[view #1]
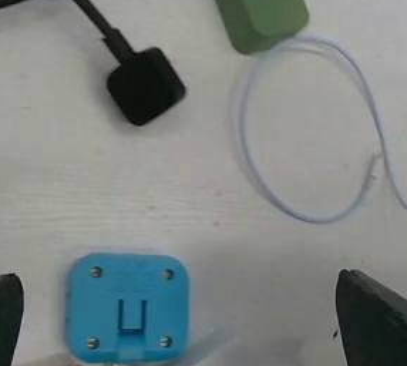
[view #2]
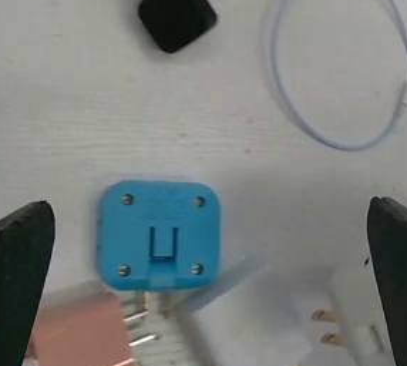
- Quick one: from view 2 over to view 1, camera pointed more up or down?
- Up
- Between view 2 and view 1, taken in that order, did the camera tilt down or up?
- Up
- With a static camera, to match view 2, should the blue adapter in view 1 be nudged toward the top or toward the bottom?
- Toward the top
